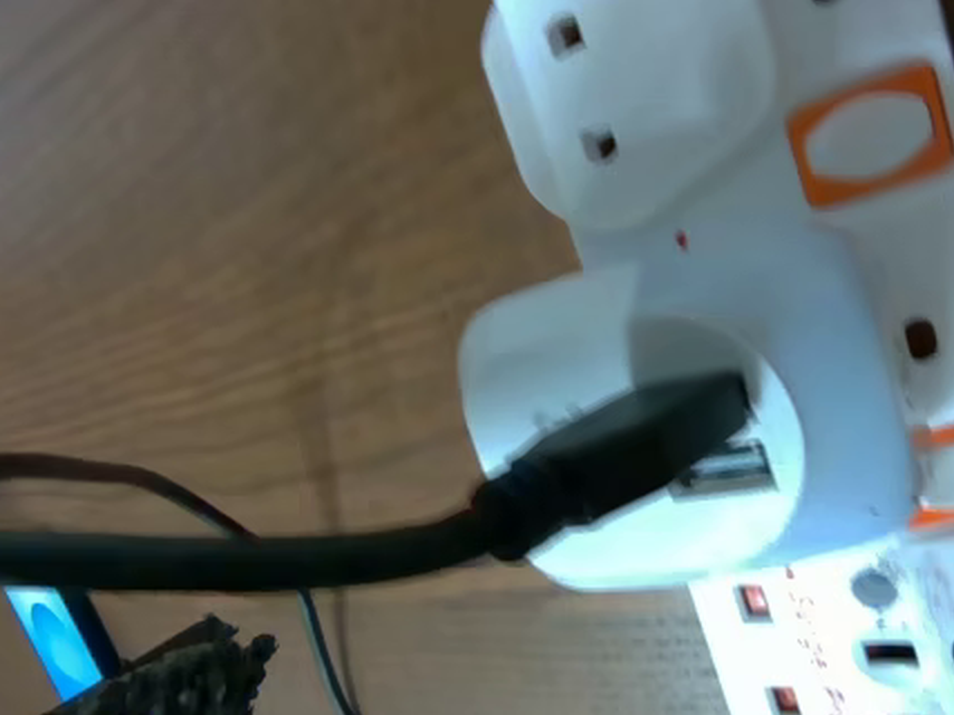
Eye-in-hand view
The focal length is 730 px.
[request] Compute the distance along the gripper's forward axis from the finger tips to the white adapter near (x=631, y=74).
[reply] 5.3 cm in the pointing direction.
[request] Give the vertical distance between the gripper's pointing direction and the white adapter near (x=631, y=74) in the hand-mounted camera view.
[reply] 7.0 cm up in the wrist view.
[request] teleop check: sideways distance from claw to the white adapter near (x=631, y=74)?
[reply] About 0.8 cm to the right.
